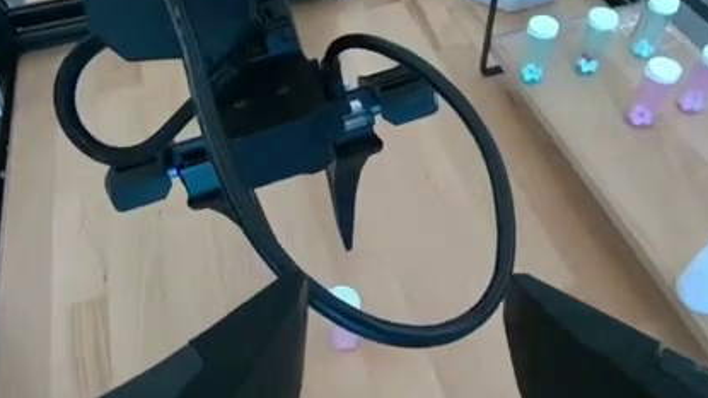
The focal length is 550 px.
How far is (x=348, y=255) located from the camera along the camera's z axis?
0.484m

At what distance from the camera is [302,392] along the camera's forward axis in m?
0.415

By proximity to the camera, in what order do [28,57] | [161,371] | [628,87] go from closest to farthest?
[161,371], [628,87], [28,57]

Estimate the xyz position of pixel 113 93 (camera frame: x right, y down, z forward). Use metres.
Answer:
(-0.272, -0.120, 0.627)

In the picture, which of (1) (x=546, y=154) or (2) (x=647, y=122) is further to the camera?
(1) (x=546, y=154)

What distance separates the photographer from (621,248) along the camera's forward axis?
472mm

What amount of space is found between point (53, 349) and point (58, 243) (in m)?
0.106

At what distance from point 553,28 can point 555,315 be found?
0.464m

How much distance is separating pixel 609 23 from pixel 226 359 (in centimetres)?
52.7

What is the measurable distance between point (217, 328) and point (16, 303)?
48.5 cm

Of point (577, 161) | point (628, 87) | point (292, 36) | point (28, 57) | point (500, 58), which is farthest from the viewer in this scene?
point (28, 57)

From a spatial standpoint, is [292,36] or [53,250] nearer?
[292,36]

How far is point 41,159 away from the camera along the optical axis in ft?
1.874

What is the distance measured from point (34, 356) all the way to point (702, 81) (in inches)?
24.00

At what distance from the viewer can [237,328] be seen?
7.6 centimetres

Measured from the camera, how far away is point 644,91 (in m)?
0.470

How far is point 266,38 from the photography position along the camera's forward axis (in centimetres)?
26.8

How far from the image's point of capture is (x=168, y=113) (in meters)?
0.603

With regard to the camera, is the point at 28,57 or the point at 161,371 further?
the point at 28,57

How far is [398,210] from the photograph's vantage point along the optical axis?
509mm

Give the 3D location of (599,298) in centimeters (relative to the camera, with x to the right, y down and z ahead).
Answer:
(20.0, 8.0, 44.7)

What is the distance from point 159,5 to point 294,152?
84 mm

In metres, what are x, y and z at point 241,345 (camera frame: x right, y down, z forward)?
(-0.014, 0.019, 0.071)
